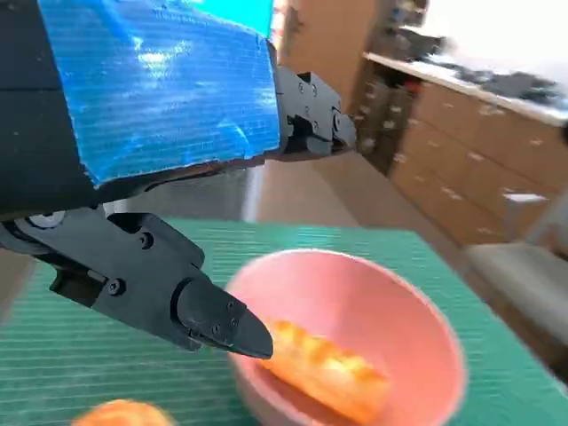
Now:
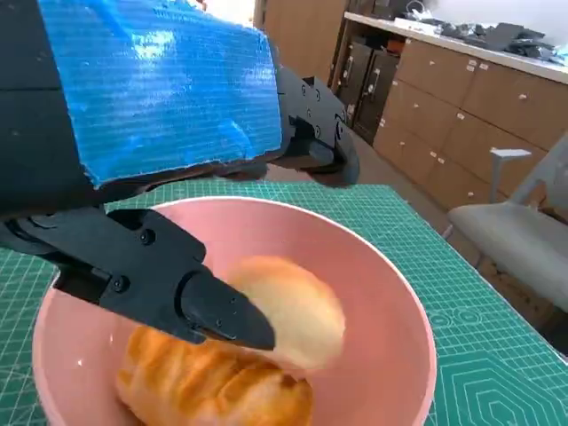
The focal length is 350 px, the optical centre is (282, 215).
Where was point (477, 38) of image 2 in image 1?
[491, 84]
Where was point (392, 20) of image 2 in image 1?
[410, 63]
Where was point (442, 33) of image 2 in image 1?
[459, 77]
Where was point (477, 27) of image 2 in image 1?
[493, 74]
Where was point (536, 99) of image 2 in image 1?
[548, 145]
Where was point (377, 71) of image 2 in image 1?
[395, 109]
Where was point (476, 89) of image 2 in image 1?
[490, 132]
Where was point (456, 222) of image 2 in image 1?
[473, 260]
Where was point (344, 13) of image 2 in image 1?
[362, 53]
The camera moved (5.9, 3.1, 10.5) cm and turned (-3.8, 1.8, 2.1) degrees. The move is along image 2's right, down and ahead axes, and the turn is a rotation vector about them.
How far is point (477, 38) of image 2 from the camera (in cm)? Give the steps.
Same point in image 1: (491, 84)
Lens distortion: small
Without the rotation = (491, 84) rotated by (3.8, -1.8, -2.1) degrees = (477, 52)
Shift in y = 52 − 38 = 14 px
Pixels from centre = 52 − 215 = -163 px
Depth = (focal length × move down − pixels from centre × move ahead) / shift = (350 × 3.1 − (-163) × 10.5) / 14 = (1085 − (-1711.5)) / 14 = 2796.5 / 14 = 199.8 cm
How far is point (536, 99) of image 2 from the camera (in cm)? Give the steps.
Same point in image 1: (548, 145)
Lens distortion: small
Without the rotation = (548, 145) rotated by (3.8, -1.8, -2.1) degrees = (532, 113)
Shift in y = 113 − 99 = 14 px
Pixels from centre = 113 − 215 = -102 px
Depth = (focal length × move down − pixels from centre × move ahead) / shift = (350 × 3.1 − (-102) × 10.5) / 14 = (1085 − (-1071)) / 14 = 2156 / 14 = 154.0 cm
